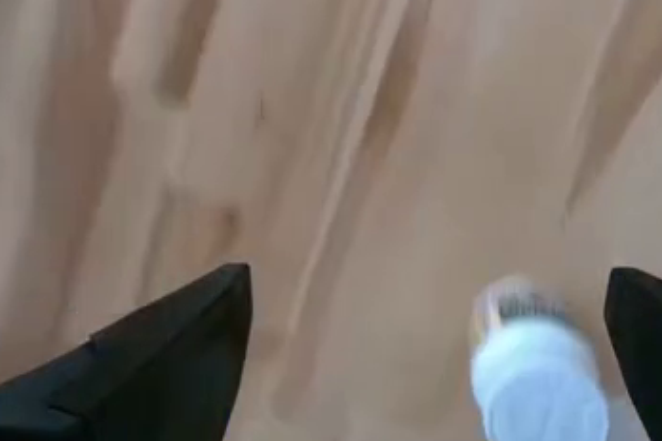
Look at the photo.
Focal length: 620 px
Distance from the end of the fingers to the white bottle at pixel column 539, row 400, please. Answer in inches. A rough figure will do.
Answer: The white bottle at pixel column 539, row 400 is 7 in away.
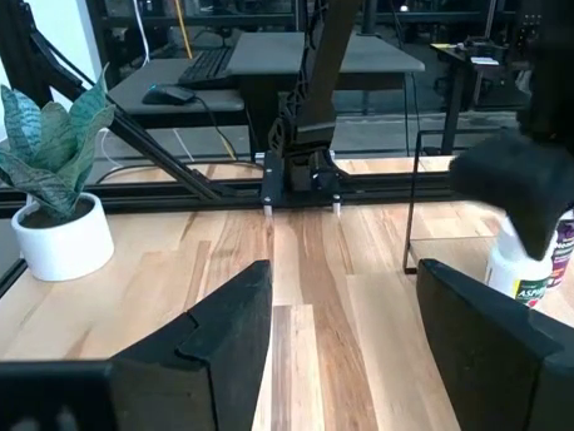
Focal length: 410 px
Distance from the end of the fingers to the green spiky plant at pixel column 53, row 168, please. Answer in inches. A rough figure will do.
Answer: The green spiky plant at pixel column 53, row 168 is 17 in away.
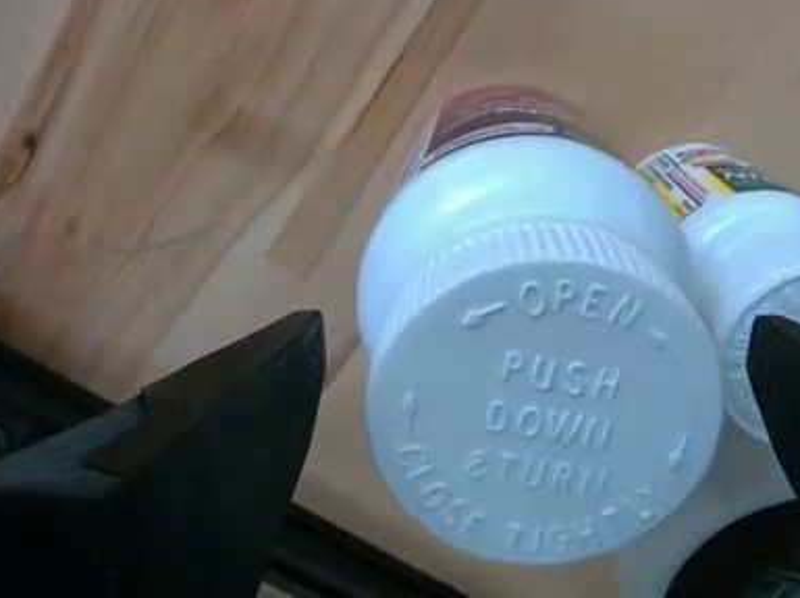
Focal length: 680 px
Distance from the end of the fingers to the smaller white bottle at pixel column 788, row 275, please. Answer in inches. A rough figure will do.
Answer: The smaller white bottle at pixel column 788, row 275 is 3 in away.
